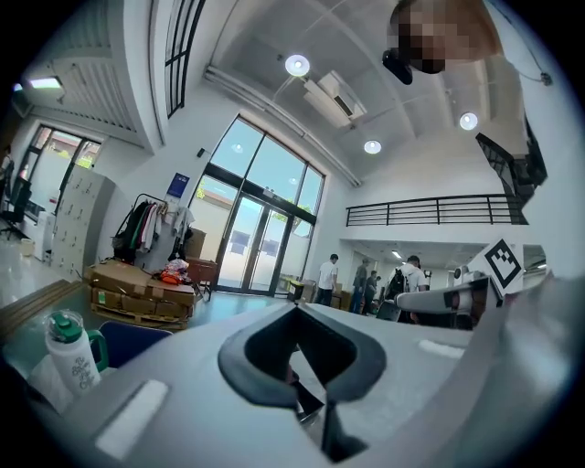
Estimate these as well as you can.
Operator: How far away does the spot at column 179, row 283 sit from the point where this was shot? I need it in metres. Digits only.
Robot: 1.374
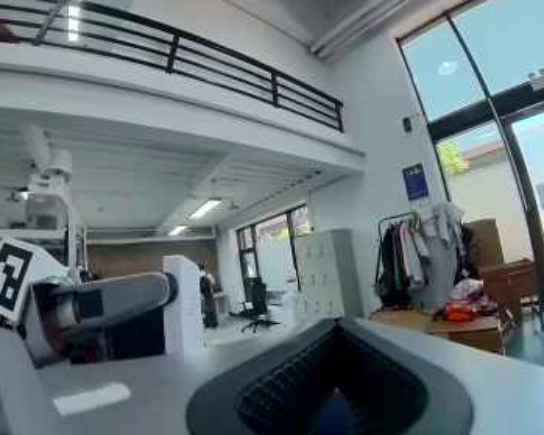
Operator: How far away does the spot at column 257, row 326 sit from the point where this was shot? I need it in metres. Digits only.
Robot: 5.073
